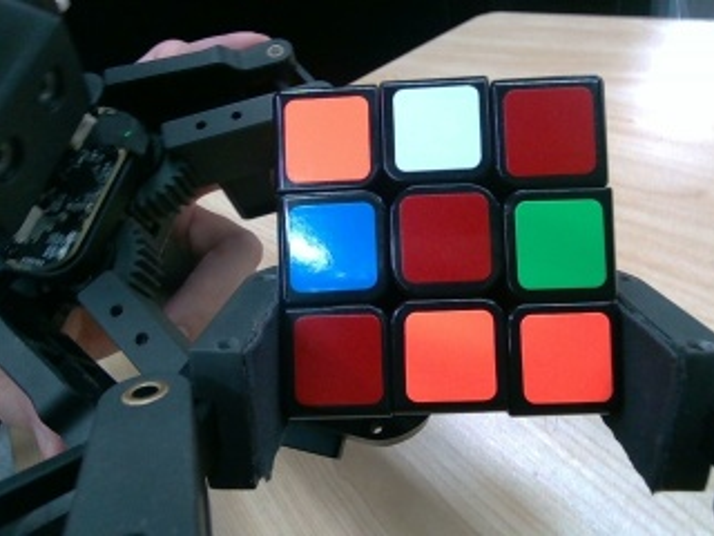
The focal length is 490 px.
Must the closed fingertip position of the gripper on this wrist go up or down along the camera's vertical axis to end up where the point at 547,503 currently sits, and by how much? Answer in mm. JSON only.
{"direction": "down", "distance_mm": 73}

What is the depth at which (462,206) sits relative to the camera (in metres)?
0.08

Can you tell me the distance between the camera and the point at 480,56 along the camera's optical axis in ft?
1.62

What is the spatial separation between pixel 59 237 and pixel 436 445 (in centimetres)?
14.7

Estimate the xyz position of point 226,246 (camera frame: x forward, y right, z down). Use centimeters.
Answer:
(18.4, -4.8, -0.8)

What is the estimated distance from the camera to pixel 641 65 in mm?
379

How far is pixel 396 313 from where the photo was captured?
0.08 meters

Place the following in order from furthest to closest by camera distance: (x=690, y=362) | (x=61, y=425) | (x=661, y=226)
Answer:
1. (x=661, y=226)
2. (x=61, y=425)
3. (x=690, y=362)

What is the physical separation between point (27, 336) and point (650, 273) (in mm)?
239

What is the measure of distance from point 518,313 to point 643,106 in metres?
0.33

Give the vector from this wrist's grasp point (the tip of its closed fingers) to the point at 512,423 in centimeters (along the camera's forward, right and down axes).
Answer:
(7.6, 4.3, 5.3)

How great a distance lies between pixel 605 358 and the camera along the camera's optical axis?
0.08m

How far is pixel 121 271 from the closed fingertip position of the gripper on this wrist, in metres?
0.08

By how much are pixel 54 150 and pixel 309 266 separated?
0.249 ft

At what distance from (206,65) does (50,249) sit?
0.227 feet

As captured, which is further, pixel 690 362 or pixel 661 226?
pixel 661 226

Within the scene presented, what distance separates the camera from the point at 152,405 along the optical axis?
0.06 meters

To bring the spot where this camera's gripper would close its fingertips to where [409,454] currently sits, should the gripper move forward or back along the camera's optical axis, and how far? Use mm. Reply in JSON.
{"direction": "forward", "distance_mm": 81}

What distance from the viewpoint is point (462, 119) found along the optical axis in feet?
0.27

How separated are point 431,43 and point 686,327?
0.57 meters

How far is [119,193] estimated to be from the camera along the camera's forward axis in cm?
12.8

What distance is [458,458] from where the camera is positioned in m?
0.18

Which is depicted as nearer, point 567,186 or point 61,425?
point 567,186

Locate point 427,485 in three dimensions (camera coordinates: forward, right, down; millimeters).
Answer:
(180, 27, 82)

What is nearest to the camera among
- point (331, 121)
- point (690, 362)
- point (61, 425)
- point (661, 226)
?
point (690, 362)

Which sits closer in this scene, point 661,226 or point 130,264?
point 130,264

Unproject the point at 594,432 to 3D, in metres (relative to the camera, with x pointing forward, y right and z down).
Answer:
(0.175, 0.090, 0.062)
